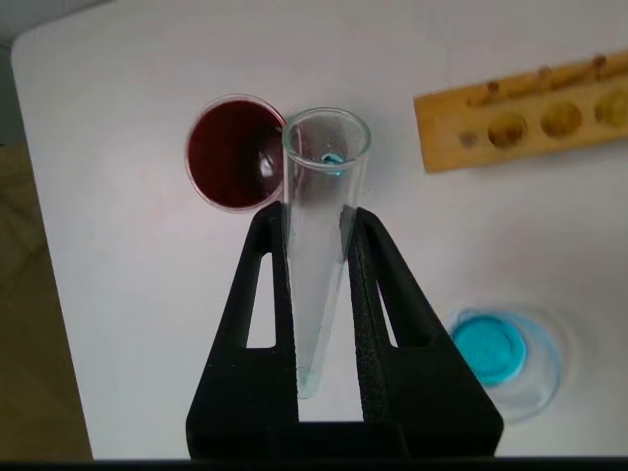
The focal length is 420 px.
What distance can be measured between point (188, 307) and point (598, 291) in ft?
1.178

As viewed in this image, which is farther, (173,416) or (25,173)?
(25,173)

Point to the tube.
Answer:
(316, 261)

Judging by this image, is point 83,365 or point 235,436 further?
point 83,365

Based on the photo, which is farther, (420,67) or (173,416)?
(173,416)

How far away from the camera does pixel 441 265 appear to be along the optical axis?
0.371 metres

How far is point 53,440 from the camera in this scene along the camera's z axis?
4.597 feet

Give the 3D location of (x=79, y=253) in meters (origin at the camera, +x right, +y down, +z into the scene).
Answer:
(-0.251, 0.019, 0.431)

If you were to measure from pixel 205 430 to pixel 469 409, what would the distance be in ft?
0.143

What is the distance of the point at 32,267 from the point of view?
1.358 meters

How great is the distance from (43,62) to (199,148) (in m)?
0.252

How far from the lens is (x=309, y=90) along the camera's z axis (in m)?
0.376

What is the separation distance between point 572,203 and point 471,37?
0.511 ft

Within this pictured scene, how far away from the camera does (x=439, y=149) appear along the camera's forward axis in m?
0.278

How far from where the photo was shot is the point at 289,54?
0.376m

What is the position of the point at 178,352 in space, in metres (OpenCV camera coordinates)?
(-0.139, 0.120, 0.422)

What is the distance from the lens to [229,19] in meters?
0.381

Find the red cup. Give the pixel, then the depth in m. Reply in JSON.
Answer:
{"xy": [233, 154], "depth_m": 0.371}

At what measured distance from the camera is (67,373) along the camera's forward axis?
53.84 inches
